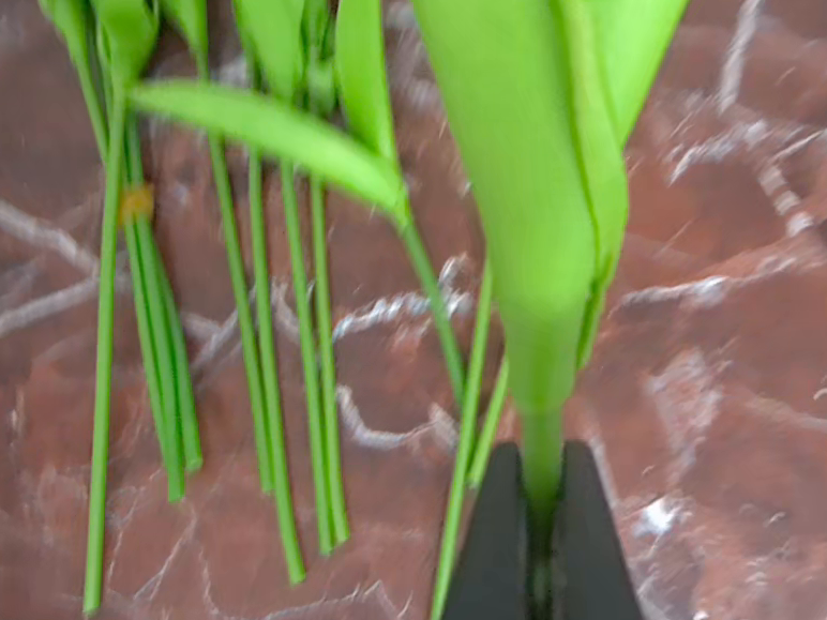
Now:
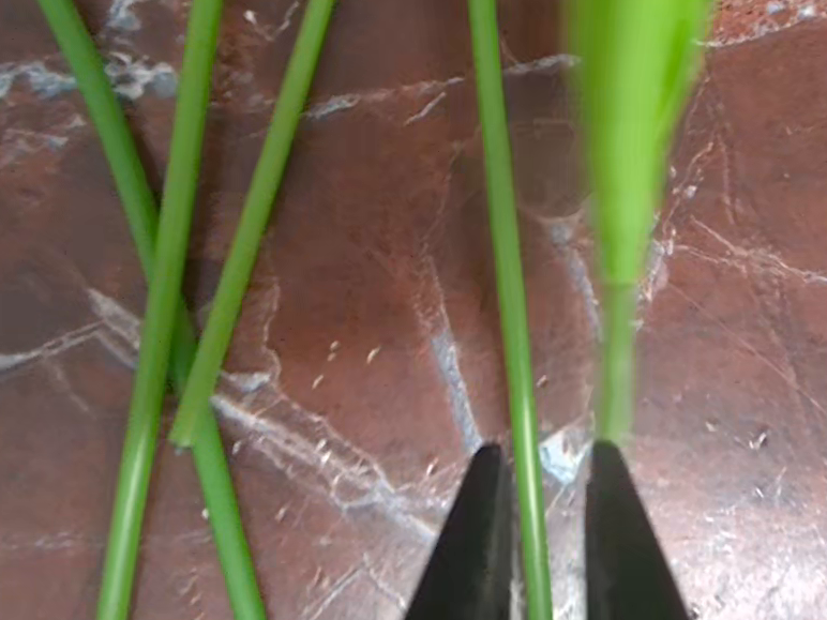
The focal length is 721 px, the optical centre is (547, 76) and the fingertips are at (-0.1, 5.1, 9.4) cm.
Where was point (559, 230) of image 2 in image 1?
[655, 383]
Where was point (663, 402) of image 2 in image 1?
[717, 488]
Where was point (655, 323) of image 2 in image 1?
[710, 441]
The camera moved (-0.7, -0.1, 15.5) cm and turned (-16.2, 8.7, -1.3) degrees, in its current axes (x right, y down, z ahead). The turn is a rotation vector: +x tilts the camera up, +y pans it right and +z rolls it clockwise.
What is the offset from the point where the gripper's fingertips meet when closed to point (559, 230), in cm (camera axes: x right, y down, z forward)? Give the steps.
Match in image 1: (655, 383)
Lens distortion: small, but non-square pixels can throw off triangulation
Depth ≈ 14.8 cm
Right of the camera ≈ 0.3 cm
Down from the camera ≈ 3.0 cm
Offset = (right, down, depth) - fingertips = (0.3, 3.0, 14.8) - (-0.1, 5.1, 9.4) = (0.4, -2.1, 5.4) cm
Would closing now pinch that exact spot? no
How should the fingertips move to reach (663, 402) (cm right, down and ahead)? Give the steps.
Match in image 1: (717, 488)
Lens distortion: small, but non-square pixels can throw off triangulation
Depth ≈ 15.0 cm
Right of the camera ≈ 2.4 cm
Down from the camera ≈ 6.3 cm
Offset = (right, down, depth) - fingertips = (2.4, 6.3, 15.0) - (-0.1, 5.1, 9.4) = (2.5, 1.2, 5.6) cm
Would closing now pinch that exact spot? no
